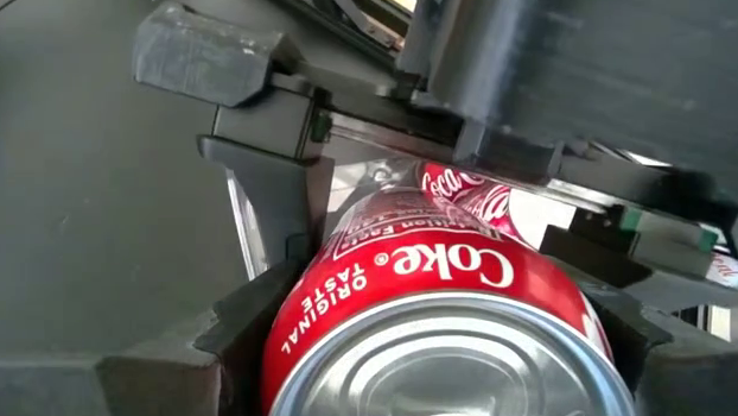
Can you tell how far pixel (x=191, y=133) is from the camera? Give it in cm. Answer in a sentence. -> From where the picture was taken, pixel (x=191, y=133) is about 34.4 cm away.
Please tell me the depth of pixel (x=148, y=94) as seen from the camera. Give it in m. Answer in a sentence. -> From where the picture was taken, pixel (x=148, y=94) is about 0.346 m away.
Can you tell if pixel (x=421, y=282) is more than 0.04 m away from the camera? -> yes
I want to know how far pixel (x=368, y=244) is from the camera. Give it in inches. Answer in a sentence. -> The distance between the lens and pixel (x=368, y=244) is 3.0 in.
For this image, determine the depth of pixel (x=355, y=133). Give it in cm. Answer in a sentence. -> Pixel (x=355, y=133) sits 10.6 cm from the camera.
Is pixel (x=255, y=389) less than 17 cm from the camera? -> yes
